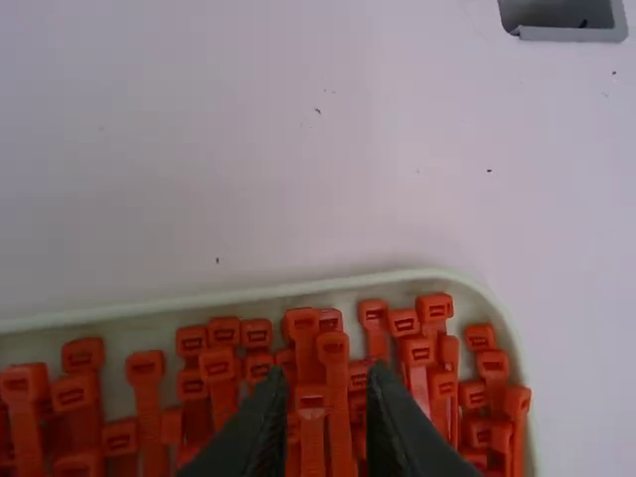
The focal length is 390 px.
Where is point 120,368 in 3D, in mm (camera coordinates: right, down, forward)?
(-59, 36, 110)

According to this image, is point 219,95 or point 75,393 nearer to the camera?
point 75,393

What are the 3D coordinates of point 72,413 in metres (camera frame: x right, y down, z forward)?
(-0.067, 0.045, 0.101)

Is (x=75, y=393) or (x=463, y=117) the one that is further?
(x=463, y=117)

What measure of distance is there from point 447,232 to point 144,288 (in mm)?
106

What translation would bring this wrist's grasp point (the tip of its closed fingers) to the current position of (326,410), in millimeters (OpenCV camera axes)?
(-1, 15, 18)

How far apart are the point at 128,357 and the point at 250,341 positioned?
0.112 ft

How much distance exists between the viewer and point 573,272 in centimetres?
15.7

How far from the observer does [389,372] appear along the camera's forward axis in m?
0.085

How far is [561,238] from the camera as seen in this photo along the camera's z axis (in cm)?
15.8

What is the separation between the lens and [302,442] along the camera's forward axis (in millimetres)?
111

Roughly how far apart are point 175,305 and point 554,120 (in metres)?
0.167

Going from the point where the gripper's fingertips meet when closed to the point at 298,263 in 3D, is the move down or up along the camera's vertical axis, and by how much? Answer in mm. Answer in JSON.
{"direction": "up", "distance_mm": 27}

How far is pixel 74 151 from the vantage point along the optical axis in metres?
0.119

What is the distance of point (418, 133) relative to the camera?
0.488 feet

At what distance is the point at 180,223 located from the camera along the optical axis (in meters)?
0.124

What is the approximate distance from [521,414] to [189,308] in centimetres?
11.0

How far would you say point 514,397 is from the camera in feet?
0.406

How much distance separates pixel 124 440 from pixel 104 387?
0.052 feet

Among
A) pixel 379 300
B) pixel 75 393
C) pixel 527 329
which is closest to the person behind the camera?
pixel 75 393

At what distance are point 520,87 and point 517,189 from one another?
0.045 m

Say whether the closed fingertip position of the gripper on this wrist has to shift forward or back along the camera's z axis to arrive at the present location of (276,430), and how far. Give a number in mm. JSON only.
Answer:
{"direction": "back", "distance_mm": 18}

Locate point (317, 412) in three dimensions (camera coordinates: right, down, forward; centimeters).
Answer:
(-0.3, 5.0, 11.2)

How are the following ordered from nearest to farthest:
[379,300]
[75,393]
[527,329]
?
1. [75,393]
2. [379,300]
3. [527,329]

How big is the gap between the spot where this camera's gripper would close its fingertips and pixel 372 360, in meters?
0.033

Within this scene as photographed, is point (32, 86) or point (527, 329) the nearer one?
point (32, 86)

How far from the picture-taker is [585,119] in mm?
169
